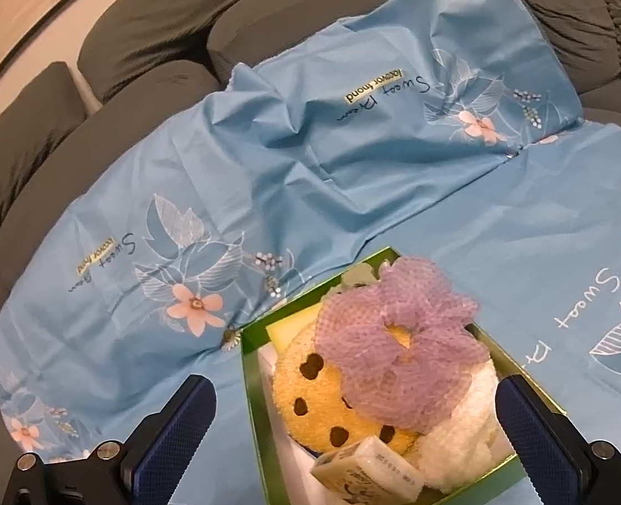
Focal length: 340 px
Which is nearer to the camera, would you say: the yellow spotted plush seen at (316, 399) or the surface at (607, 203)?
Answer: The yellow spotted plush seen at (316, 399).
Find the depth of the green box seen at (257, 416). Answer in cm. Round it.
Answer: ~27 cm.
Depth estimate for the grey sofa seen at (165, 26), please. Answer in cm. Round it.
Answer: ~57 cm.
Tell me the distance from the camera to the yellow tissue pack seen at (368, 474). Answer in cm. Round it.
Answer: ~16 cm.
How far is the grey sofa seen at (165, 26) from the yellow spotted plush seen at (316, 399), in cm? Round it.
Answer: ~76 cm.
Which one is less deep in the scene, the surface at (490, 27) or the surface at (135, 372)?
Answer: The surface at (490, 27).
Looking at this photo, would you say the surface at (504, 234) is nearer to the camera than the surface at (299, 176)? Write 1 for yes and 0 for no.
Answer: 1
How far away from the viewer does the surface at (578, 135) sit, in cm? Round it.
Answer: ~43 cm.
